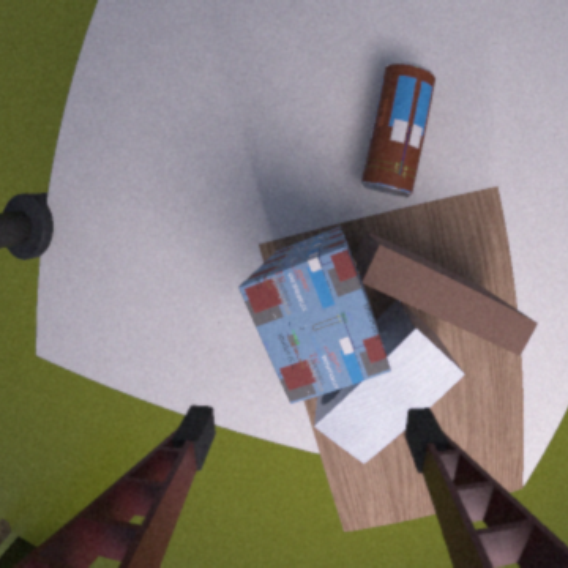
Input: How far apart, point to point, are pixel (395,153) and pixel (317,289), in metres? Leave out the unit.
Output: 0.178
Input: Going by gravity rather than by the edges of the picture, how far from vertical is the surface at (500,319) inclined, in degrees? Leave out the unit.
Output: 90
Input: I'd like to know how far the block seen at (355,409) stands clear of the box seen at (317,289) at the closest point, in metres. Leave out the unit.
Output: 0.019
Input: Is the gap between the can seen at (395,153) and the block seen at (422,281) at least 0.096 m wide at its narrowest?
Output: No.
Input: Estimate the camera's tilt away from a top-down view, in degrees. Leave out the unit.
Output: 14
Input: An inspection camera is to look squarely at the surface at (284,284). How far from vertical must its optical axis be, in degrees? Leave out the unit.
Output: 0
